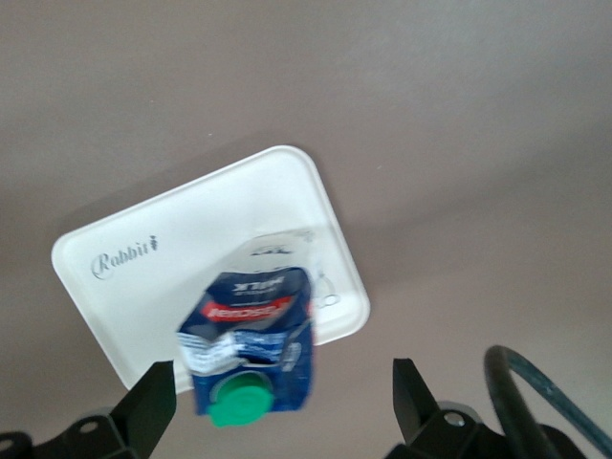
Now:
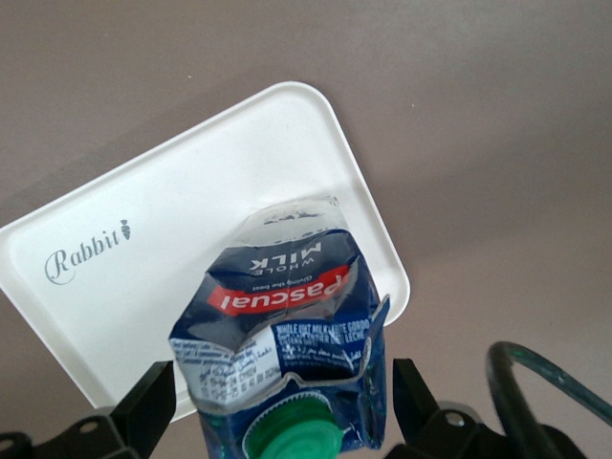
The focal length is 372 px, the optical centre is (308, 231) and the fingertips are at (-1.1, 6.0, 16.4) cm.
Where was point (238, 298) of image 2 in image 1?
[221, 310]
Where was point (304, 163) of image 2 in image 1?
[291, 206]
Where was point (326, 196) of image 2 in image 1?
[306, 231]
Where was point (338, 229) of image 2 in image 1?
[298, 266]
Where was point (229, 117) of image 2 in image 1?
[236, 167]
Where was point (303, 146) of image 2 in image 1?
[291, 193]
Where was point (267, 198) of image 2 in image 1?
[261, 229]
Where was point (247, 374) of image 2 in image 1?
[216, 356]
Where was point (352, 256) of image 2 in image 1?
[296, 290]
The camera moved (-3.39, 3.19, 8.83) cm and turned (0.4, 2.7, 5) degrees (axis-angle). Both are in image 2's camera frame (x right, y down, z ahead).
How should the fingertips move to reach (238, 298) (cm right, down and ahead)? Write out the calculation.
Same point in image 1: (221, 310)
Lens distortion: small
Corrected for the turn = (221, 310) rotated by (-0.4, -2.7, -5) degrees = (210, 322)
Disparity in x = 210 - 238 = -28 px
Pixels from centre = 210 - 308 = -98 px
Depth = (focal length * move right - pixels from centre * move ahead) / disparity = (372 * (-3.39) - (-98) * 8.83) / (-28) = (-1261.08 - (-865.34)) / (-28) = -395.74 / (-28) = 14.1 cm
Right of the camera = (x - centre x) * depth / focal length = (238 - 308) * 14.1 / 372 = -2.7 cm
Down from the camera = (y - centre y) * depth / focal length = (298 - 231) * 14.1 / 372 = 2.5 cm
Offset = (right, down, depth) - fingertips = (-2.7, 2.5, 14.1) - (-1.1, 6.0, 16.4) = (-1.6, -3.5, -2.3) cm
Is that point where the fingertips would close? no
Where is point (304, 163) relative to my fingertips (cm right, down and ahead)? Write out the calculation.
Same point in image 1: (291, 206)
Lens distortion: small
Corrected for the turn = (291, 206) rotated by (-0.4, -2.7, -5) degrees = (271, 211)
Disparity in y = 211 - 163 = 48 px
Pixels from centre = 211 - 231 = -20 px
Depth = (focal length * move down - pixels from centre * move ahead) / disparity = (372 * 3.19 - (-20) * 8.83) / 48 = (1186.68 - (-176.6)) / 48 = 1363.28 / 48 = 28.4 cm
Right of the camera = (x - centre x) * depth / focal length = (304 - 308) * 28.4 / 372 = -0.3 cm
Down from the camera = (y - centre y) * depth / focal length = (163 - 231) * 28.4 / 372 = -5.2 cm
Offset = (right, down, depth) - fingertips = (-0.3, -5.2, 28.4) - (-1.1, 6.0, 16.4) = (0.8, -11.2, 12.0) cm
Is that point where the fingertips would close? no
